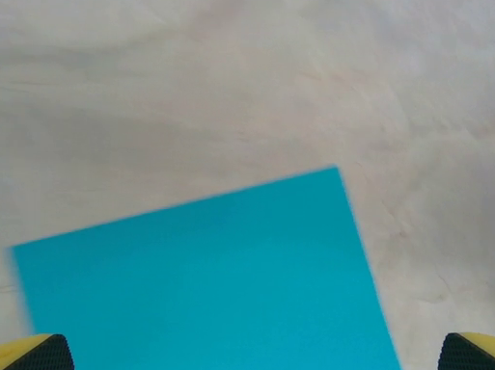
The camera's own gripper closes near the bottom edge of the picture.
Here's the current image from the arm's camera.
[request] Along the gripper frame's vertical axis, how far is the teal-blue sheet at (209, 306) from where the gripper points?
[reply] It's 2.4 inches down in the gripper's frame.
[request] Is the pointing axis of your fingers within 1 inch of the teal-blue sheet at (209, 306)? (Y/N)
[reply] N
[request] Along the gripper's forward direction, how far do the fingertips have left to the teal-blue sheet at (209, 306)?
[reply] Looks like 3.5 inches.
